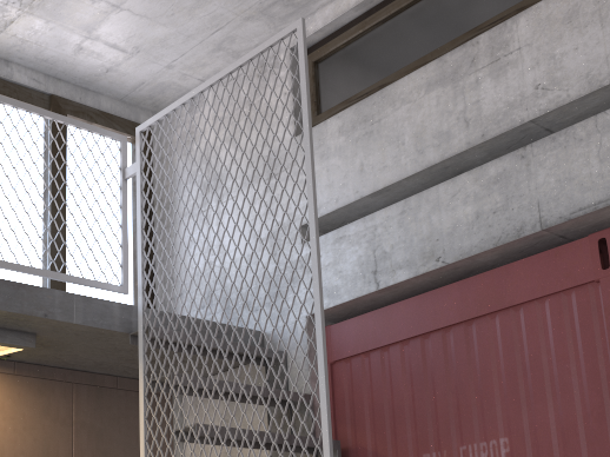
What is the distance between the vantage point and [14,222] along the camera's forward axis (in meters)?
6.39

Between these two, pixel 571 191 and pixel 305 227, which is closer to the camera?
pixel 571 191

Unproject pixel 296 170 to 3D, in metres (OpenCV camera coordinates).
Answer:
(-0.06, -0.34, 6.27)

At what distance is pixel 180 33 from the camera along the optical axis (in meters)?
6.58

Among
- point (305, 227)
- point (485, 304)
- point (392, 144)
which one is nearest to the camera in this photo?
point (485, 304)

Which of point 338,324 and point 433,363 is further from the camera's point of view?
point 338,324

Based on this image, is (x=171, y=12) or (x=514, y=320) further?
(x=171, y=12)

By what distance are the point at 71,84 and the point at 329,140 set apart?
1.99 m

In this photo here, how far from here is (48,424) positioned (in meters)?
5.86

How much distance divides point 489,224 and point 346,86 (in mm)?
1554

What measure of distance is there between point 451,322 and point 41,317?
6.79ft

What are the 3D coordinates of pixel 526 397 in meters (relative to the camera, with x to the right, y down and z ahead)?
(1.05, 0.80, 4.85)

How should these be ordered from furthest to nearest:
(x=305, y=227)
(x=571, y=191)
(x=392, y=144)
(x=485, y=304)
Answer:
(x=305, y=227) → (x=392, y=144) → (x=485, y=304) → (x=571, y=191)

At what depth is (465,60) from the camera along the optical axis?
5460 millimetres

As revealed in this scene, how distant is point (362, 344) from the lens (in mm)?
5678

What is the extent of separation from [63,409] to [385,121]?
2.49m

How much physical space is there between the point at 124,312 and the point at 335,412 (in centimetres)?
130

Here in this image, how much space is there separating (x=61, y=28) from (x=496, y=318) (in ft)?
10.6

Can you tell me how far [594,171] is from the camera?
15.5 ft

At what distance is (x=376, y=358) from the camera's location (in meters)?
5.60

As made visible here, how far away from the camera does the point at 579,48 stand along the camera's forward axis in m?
4.95

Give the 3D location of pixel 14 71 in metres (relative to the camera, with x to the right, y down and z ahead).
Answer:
(-1.87, -1.00, 6.74)

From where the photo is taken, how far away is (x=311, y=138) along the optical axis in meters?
4.69
